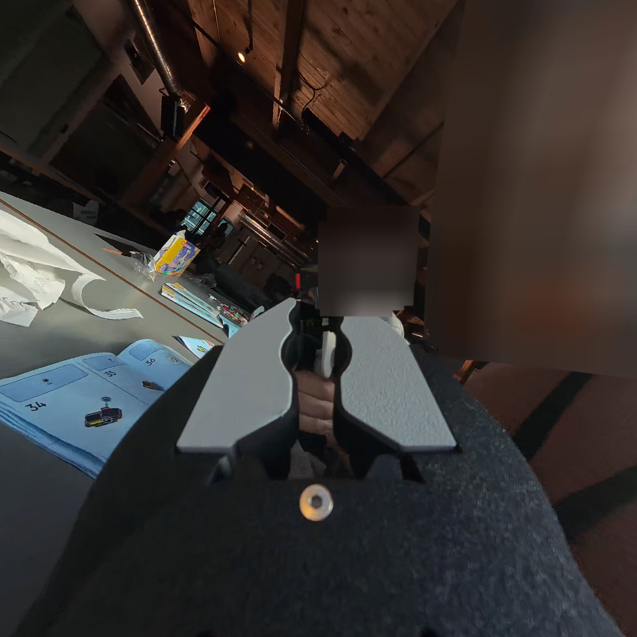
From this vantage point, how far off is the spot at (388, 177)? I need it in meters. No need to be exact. Close to 4.18 meters.
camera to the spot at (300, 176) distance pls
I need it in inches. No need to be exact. That's 196 inches.
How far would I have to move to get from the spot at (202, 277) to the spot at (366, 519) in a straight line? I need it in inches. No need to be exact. Roughly 55 inches.
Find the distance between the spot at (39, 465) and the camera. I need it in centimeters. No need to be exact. Approximately 15 centimeters.
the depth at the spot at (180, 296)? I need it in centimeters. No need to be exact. It's roughly 77 centimeters from the lens.
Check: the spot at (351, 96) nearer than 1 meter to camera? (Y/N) N.
